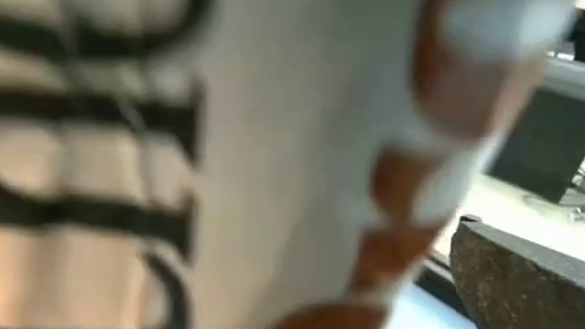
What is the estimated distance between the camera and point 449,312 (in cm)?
28.2

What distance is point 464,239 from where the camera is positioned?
103 mm

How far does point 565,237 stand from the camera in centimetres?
166.8

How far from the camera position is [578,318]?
0.074 meters

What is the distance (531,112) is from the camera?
77.04 inches

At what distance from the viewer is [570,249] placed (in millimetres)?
1611

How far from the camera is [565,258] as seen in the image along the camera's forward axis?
8.4cm

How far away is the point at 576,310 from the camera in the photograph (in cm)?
7.5

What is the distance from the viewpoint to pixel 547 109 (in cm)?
192.3
